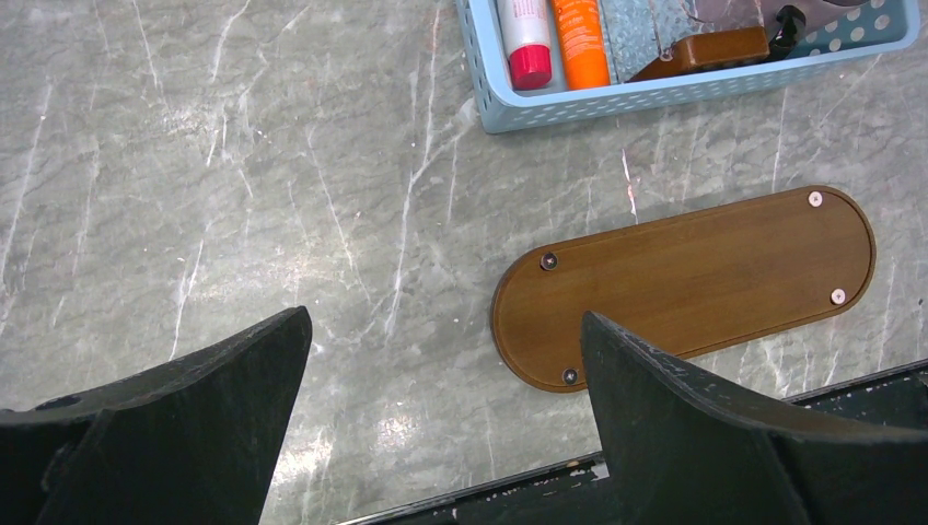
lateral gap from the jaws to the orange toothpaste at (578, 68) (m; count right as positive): +0.082
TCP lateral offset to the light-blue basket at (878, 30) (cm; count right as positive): +29.3
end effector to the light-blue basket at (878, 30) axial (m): 0.256
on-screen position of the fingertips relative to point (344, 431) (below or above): above
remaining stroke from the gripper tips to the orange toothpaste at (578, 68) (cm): 22.6
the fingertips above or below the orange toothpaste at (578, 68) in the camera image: below
